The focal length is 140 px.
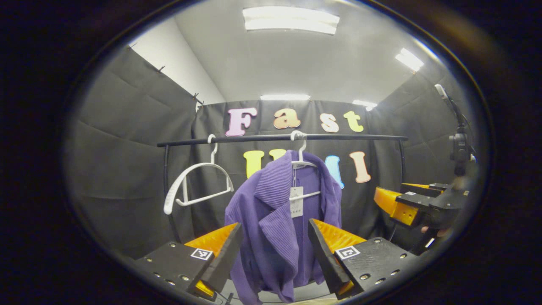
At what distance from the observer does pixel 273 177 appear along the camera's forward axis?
0.258m

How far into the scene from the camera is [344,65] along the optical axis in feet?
4.983

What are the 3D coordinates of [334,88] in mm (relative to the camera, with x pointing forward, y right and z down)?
(2189, 1270, -1475)

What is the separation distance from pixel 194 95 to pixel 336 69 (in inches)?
86.99

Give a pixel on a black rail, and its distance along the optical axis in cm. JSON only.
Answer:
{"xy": [279, 138], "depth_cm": 38.0}

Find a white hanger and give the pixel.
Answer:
(302, 148)

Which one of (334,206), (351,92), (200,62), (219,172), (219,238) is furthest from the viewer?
(351,92)

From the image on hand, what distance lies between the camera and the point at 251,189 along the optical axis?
0.801 feet

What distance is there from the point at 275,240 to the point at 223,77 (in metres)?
2.790

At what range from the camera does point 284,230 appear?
0.662 feet

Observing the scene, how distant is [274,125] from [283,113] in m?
0.172

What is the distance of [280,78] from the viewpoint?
215.8cm

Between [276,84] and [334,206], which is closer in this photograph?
[334,206]

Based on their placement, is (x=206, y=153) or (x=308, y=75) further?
(x=308, y=75)

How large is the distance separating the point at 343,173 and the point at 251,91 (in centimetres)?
254.4

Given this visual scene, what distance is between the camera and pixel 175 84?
34.62 inches

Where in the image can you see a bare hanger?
[194,182]

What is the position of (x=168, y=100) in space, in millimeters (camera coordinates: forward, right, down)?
(826, -868, -518)

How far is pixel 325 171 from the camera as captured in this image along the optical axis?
367 mm

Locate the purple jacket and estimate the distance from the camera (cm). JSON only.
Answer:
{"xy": [279, 220], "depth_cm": 21.2}

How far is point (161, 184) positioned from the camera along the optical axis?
2.407 ft
